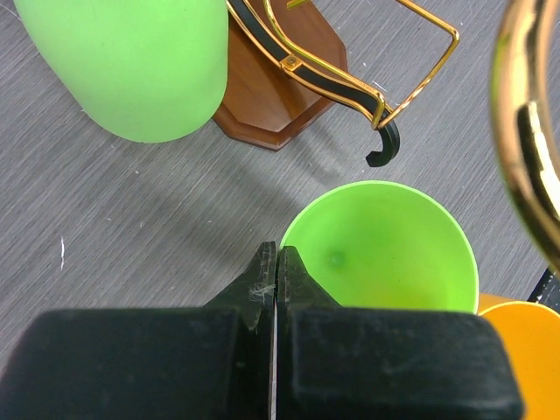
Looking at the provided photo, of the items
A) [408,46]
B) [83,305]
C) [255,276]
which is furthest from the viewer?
[408,46]

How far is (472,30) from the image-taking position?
35.7cm

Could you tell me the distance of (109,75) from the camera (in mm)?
125

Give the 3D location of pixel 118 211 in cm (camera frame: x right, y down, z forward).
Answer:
(-12.9, 0.0, 27.1)

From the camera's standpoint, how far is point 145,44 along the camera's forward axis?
116 millimetres

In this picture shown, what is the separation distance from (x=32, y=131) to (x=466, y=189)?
1.283 ft

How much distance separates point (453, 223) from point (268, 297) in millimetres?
93

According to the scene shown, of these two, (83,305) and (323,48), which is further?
(323,48)

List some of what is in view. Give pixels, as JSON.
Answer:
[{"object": "green wine glass", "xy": [385, 254]}]

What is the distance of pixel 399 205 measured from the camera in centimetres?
15.5

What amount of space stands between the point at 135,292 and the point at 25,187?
11.4cm

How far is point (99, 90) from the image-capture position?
0.438 ft

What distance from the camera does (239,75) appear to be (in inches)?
11.15

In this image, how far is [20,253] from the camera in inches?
10.01

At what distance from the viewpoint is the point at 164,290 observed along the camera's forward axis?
277 mm

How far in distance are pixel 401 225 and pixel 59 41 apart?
0.156 metres

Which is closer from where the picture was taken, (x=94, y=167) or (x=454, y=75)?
(x=94, y=167)

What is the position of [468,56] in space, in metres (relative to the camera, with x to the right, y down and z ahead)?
(0.197, -0.162, 0.355)
